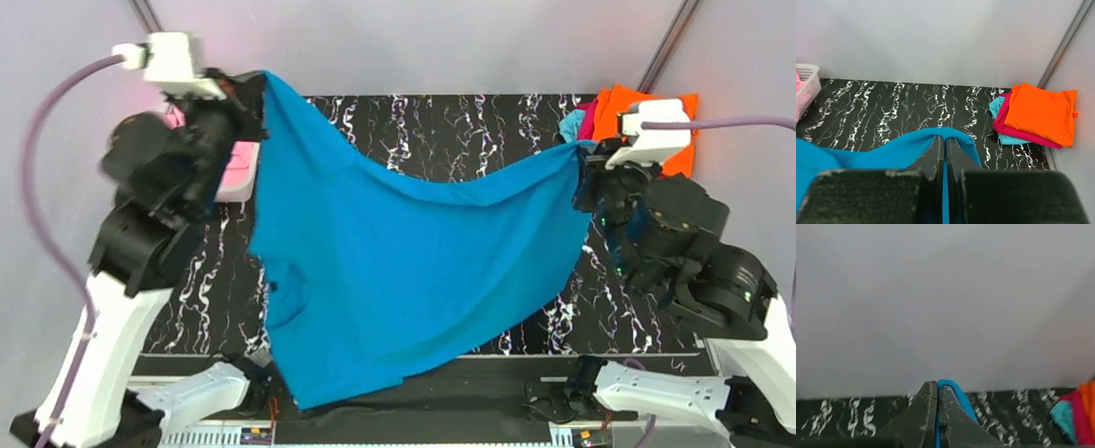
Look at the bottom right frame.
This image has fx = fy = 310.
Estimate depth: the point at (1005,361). Roughly 89.7 centimeters from the viewpoint.
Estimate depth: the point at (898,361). Roughly 78.8 centimeters from the viewpoint.
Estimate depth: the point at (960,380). Roughly 89.5 centimeters from the viewpoint.
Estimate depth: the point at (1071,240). Roughly 70.5 centimeters from the viewpoint.
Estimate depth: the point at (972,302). Roughly 73.7 centimeters from the viewpoint.
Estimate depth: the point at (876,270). Roughly 62.6 centimeters from the viewpoint.
